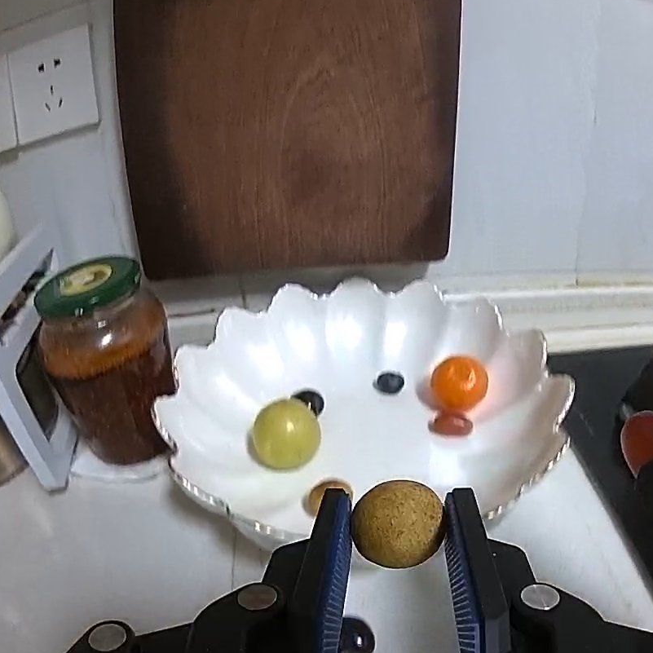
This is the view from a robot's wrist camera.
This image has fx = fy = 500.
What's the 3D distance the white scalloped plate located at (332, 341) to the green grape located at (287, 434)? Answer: roughly 136 mm
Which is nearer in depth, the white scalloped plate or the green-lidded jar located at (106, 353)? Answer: The green-lidded jar, by the look of it.
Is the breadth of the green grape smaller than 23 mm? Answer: No
